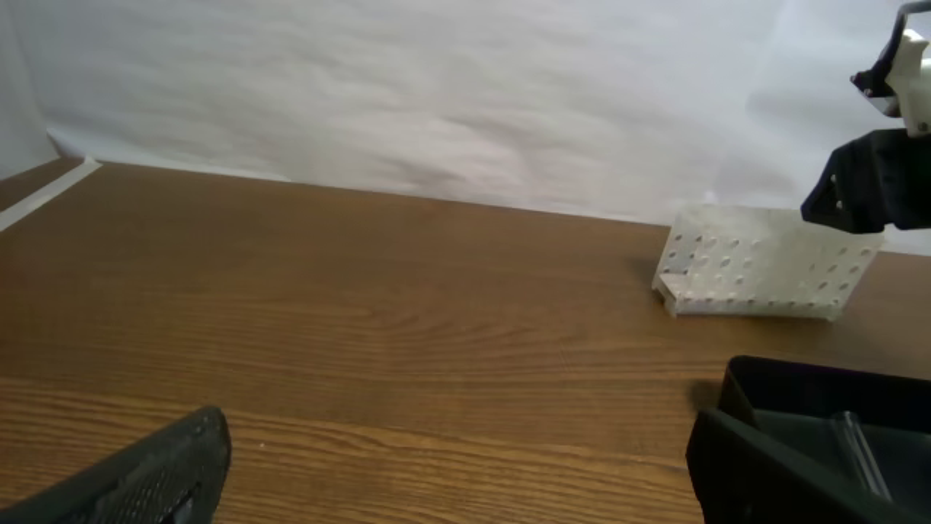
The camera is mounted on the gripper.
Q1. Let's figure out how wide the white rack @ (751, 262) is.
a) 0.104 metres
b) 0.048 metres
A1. a

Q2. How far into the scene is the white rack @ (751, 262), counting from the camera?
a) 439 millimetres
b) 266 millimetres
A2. a

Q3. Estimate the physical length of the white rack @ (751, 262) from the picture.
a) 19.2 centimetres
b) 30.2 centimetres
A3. a

